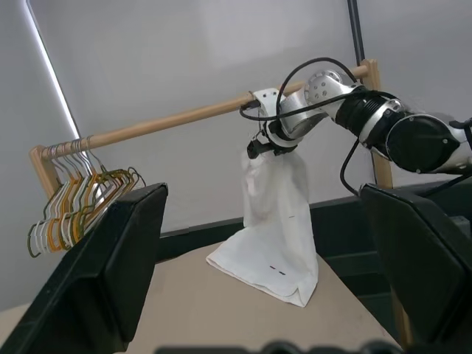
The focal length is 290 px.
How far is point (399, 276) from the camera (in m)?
0.08
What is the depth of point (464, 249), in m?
0.06
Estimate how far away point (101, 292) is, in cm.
6.2
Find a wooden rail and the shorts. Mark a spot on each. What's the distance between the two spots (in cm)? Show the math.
Wooden rail: at (184, 118), depth ≈ 66.4 cm
Shorts: at (276, 214), depth ≈ 58.8 cm
Gap in the image plane ≈ 29.0 cm
Depth gap = 66.4 - 58.8 = 7.6 cm
Total distance = sqrt(gap in the image plane^2 + depth gap^2) = sqrt(29.0^2 + 7.6^2) = 30.0 cm
